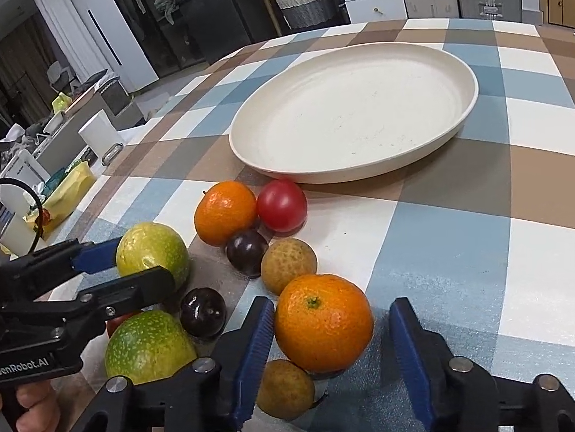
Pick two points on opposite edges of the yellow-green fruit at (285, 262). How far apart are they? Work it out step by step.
True size ≈ 2.7 cm
Opposite edges: (261, 277), (311, 248)
Size in the image = √((311 − 261)² + (277 − 248)²) = 58 px
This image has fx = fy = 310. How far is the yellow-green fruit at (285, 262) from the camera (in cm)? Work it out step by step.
Depth = focal length × true size / size in the image = 310 × 2.7 / 58 = 14.4 cm
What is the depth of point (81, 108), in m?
0.928
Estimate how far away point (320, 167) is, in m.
0.201
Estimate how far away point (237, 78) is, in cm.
40.2
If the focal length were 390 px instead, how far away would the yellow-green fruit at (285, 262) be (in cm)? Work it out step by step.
Depth = focal length × true size / size in the image = 390 × 2.7 / 58 = 18.2 cm
